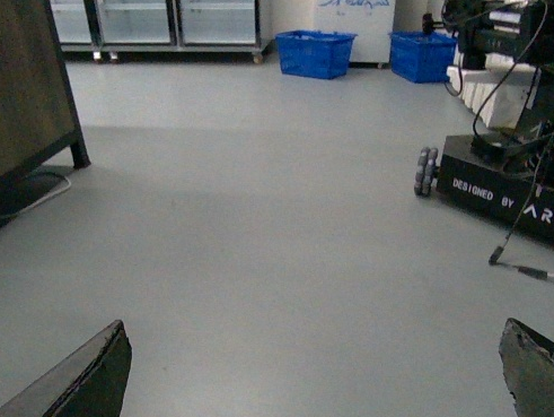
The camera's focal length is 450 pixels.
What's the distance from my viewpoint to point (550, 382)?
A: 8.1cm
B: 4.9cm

A

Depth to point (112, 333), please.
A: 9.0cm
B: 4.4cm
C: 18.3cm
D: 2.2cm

A

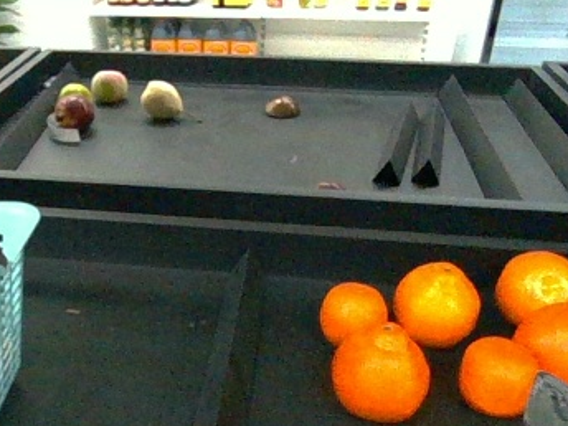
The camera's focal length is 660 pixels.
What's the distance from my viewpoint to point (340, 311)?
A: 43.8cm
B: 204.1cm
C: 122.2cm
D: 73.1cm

D

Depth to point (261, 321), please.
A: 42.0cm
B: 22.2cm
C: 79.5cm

C

